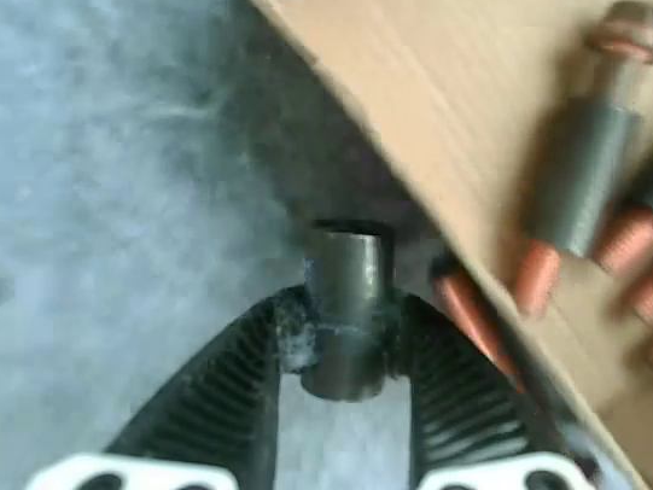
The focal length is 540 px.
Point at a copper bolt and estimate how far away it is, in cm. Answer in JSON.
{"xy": [640, 229], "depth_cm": 12.9}
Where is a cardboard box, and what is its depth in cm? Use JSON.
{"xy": [441, 19], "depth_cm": 12.4}
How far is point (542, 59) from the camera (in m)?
0.128
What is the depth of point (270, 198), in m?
0.131
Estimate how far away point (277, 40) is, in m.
0.124
